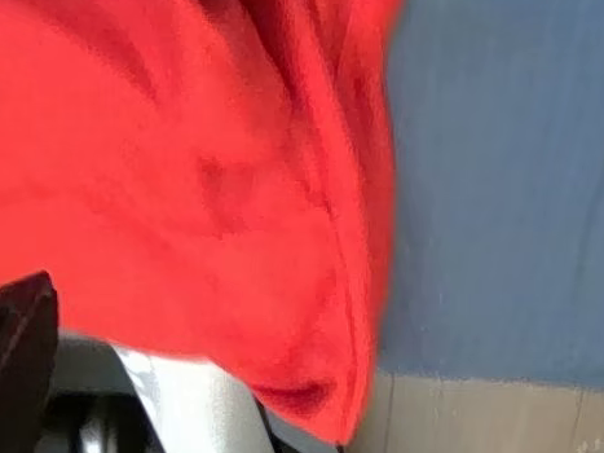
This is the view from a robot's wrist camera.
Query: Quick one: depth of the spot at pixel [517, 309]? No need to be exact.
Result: That's 24 centimeters.
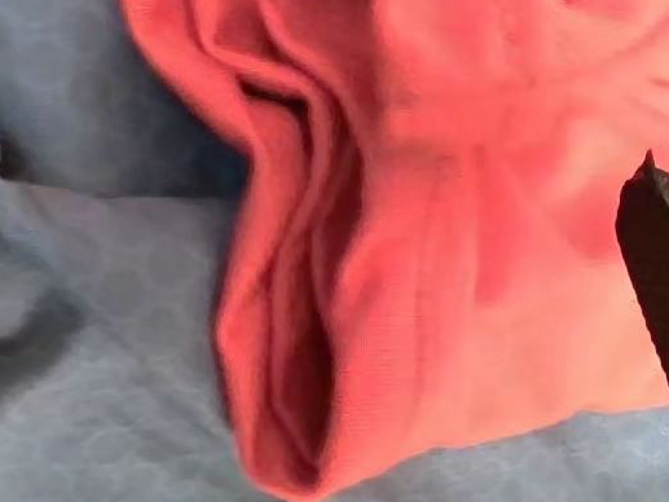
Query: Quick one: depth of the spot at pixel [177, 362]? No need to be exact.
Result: That's 13 centimeters.
